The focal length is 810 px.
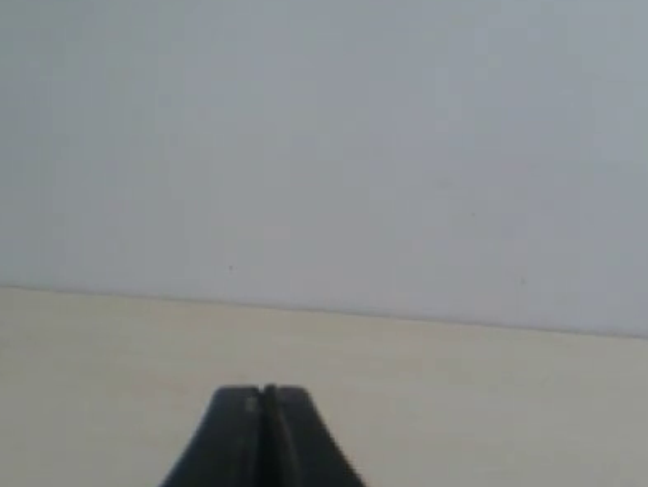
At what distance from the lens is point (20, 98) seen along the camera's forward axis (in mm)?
619

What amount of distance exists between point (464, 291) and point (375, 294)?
0.248ft

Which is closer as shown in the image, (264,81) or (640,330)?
(264,81)

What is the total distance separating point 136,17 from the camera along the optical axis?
1.962ft

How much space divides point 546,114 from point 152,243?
0.333 m

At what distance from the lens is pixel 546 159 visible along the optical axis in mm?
659

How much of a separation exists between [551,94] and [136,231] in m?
0.348

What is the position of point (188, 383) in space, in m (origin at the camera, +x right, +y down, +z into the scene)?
(-0.097, 0.100, 0.577)

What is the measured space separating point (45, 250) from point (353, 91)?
0.953ft

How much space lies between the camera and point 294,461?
0.093 meters

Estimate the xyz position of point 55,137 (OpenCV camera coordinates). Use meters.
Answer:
(-0.215, -0.084, 0.634)

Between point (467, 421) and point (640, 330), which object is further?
point (640, 330)

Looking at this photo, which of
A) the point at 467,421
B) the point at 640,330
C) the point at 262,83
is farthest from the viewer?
the point at 640,330

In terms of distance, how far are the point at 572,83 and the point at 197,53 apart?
0.287 metres

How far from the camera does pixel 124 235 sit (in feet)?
2.204

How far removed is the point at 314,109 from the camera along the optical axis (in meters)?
0.634

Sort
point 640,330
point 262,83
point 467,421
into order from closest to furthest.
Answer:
point 467,421 → point 262,83 → point 640,330

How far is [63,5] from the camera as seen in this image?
0.592m

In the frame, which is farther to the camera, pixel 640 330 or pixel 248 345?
pixel 640 330

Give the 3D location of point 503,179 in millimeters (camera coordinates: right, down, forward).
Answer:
(143, -52, 665)

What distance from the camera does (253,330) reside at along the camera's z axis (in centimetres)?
66.6

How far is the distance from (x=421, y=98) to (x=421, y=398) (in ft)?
0.746

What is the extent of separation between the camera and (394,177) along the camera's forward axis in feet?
2.167
